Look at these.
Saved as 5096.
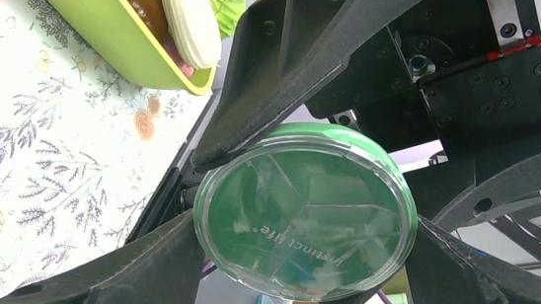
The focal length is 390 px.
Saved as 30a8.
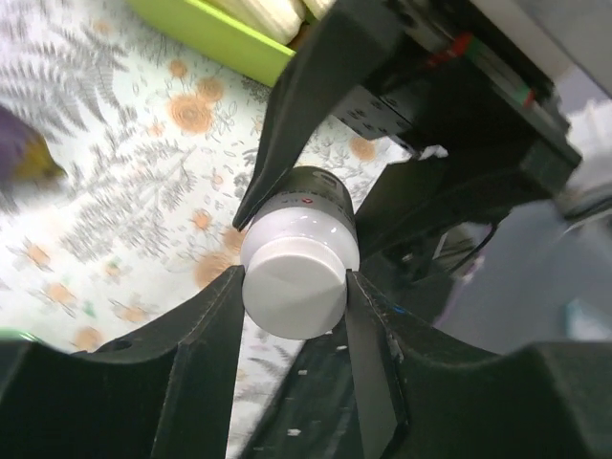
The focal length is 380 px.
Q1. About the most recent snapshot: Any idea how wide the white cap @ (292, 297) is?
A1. Looks like 3.7 centimetres.

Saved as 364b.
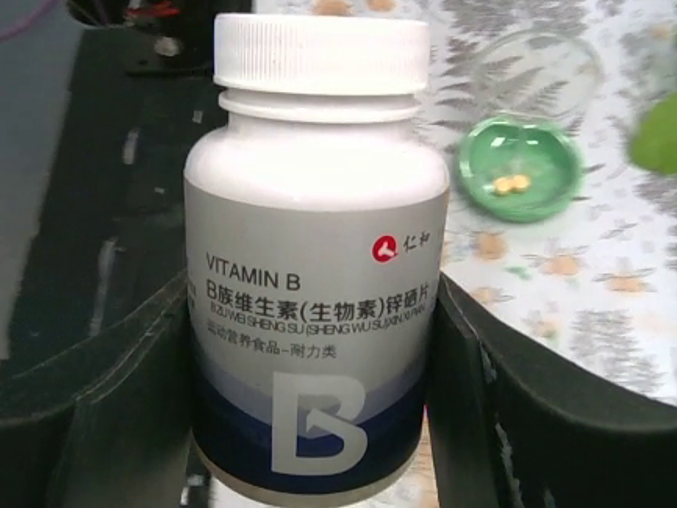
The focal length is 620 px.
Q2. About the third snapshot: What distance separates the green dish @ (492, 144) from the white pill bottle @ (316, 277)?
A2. My estimate is 31.5 centimetres.

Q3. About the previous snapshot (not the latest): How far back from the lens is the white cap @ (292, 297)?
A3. The depth is 13.6 centimetres.

